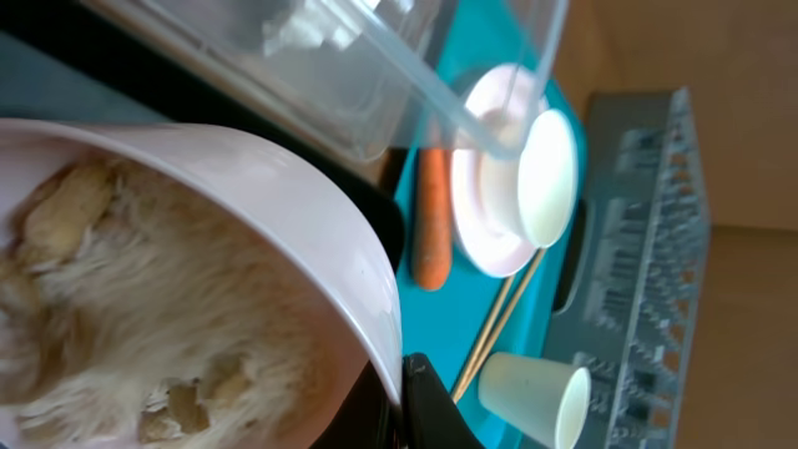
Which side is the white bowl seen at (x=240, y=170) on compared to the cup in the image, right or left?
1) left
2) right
1)

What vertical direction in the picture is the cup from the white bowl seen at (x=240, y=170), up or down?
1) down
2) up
1)

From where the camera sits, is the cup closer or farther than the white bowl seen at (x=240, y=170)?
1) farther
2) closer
1)

